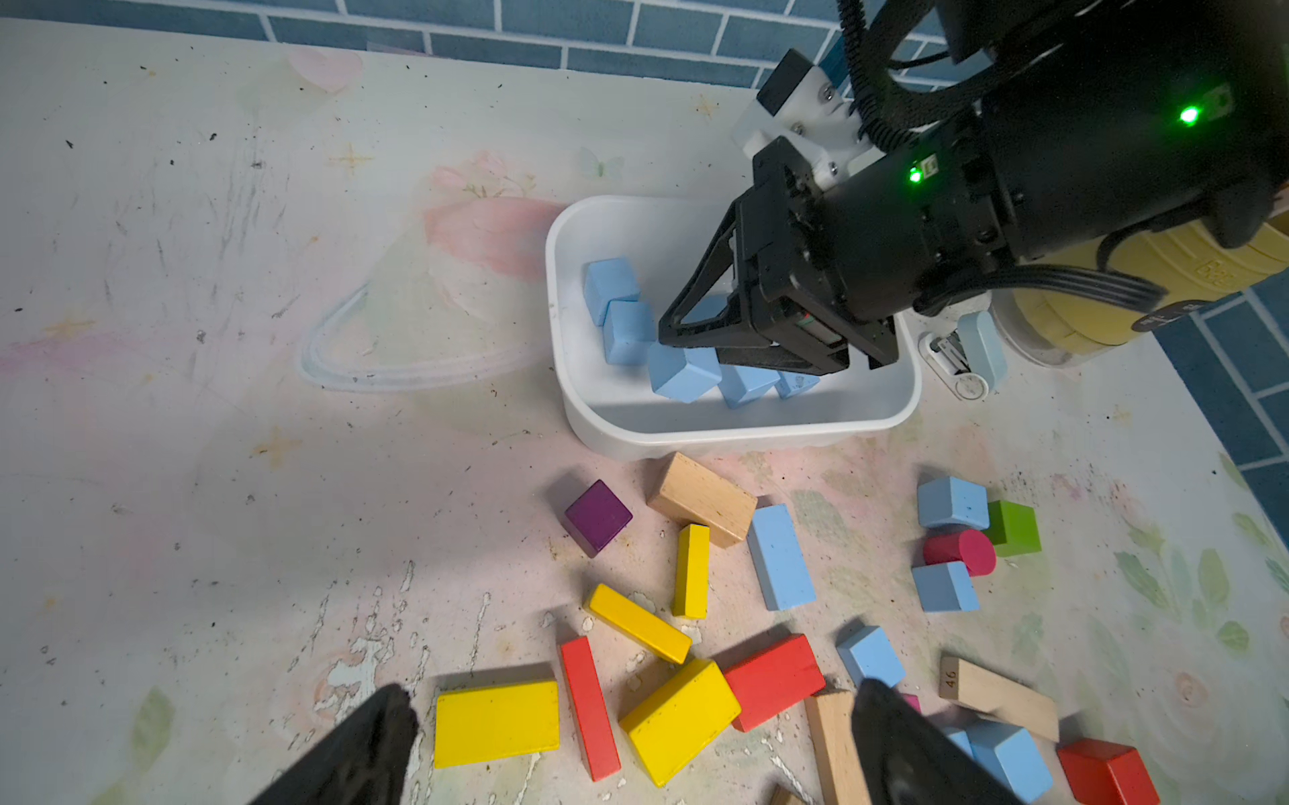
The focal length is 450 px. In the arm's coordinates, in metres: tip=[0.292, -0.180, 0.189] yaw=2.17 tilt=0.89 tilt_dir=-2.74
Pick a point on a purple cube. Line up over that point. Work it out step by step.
Purple cube: pixel (597, 514)
Where the gripper would land: (557, 655)
Error right in the picture ≈ 0.017 m
Error up in the picture ≈ 0.069 m
Picture right, in the arm's axes = (cos(yaw), sin(yaw)) = (cos(2.17), sin(2.17)) = (-0.564, 0.826)
Picture up, in the arm's axes = (-sin(yaw), cos(yaw)) = (-0.826, -0.564)
Move = error right × picture right + error up × picture up = 0.017 × (-0.564, 0.826) + 0.069 × (-0.826, -0.564) = (-0.067, -0.025) m
New position = tip + move = (0.292, -0.180) + (-0.067, -0.025) = (0.225, -0.205) m
Distance to move = √((-0.067)² + (-0.025)²) = 0.072 m
Lined up before the move (within 0.02 m)? 0.072 ≥ 0.02, so no
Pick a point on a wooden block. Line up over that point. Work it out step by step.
Wooden block: pixel (700, 498)
Where the gripper would land: (557, 655)
Error right in the picture ≈ 0.081 m
Error up in the picture ≈ 0.081 m
Picture right, in the arm's axes = (cos(yaw), sin(yaw)) = (cos(2.17), sin(2.17)) = (-0.564, 0.826)
Picture up, in the arm's axes = (-sin(yaw), cos(yaw)) = (-0.826, -0.564)
Move = error right × picture right + error up × picture up = 0.081 × (-0.564, 0.826) + 0.081 × (-0.826, -0.564) = (-0.113, 0.021) m
New position = tip + move = (0.292, -0.180) + (-0.113, 0.021) = (0.179, -0.159) m
Distance to move = √((-0.113)² + 0.021²) = 0.115 m
Lined up before the move (within 0.02 m)? 0.115 ≥ 0.02, so no
